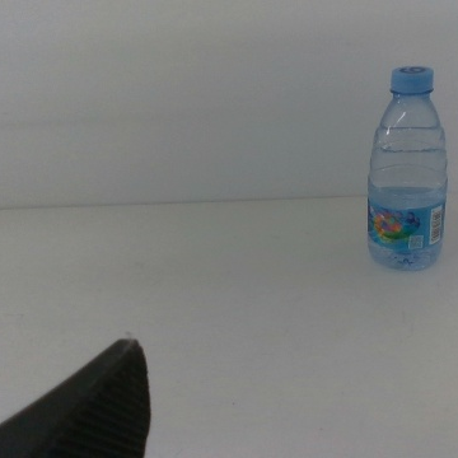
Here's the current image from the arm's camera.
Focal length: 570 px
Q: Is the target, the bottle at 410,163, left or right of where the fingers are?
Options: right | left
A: right
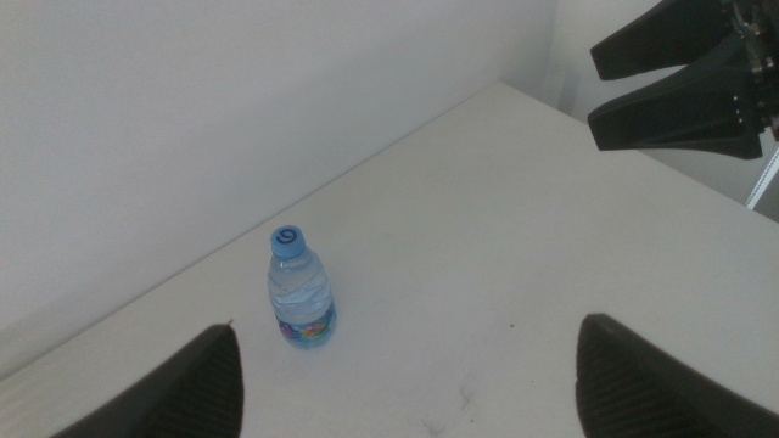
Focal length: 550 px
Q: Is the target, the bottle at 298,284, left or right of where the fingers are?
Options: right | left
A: left
